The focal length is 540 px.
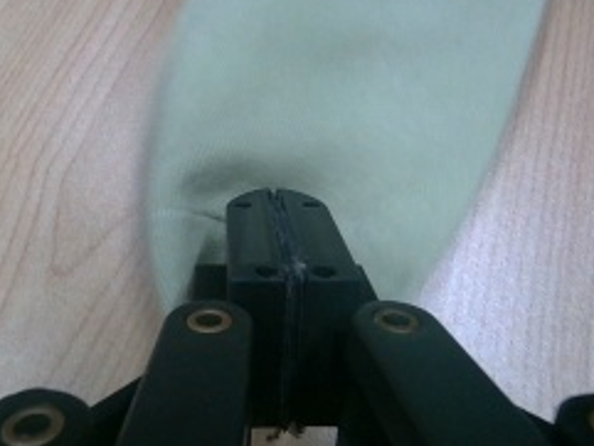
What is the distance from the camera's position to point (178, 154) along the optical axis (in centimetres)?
10.1

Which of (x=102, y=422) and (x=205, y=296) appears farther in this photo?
(x=205, y=296)

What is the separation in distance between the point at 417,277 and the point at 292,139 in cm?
3.8

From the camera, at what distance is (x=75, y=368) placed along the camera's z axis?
102mm

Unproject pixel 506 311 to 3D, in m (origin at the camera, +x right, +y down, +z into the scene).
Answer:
(0.041, 0.018, 0.114)

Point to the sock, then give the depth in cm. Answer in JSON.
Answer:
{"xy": [353, 85], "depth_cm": 11.5}

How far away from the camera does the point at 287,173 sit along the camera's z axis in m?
0.10

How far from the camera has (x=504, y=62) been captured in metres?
0.14

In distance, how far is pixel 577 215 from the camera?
12.4 centimetres

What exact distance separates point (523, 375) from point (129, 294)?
0.260ft

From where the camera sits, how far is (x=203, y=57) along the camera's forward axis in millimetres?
111

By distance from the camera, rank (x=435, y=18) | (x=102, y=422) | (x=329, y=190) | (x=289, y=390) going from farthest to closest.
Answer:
1. (x=435, y=18)
2. (x=329, y=190)
3. (x=289, y=390)
4. (x=102, y=422)

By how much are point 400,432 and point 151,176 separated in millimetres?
68

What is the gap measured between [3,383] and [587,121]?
14.1 cm

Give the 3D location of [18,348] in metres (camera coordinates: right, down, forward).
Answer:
(-0.057, 0.026, 0.103)

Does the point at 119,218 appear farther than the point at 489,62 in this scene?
No

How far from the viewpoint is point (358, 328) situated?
0.234ft

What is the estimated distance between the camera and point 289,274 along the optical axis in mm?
77
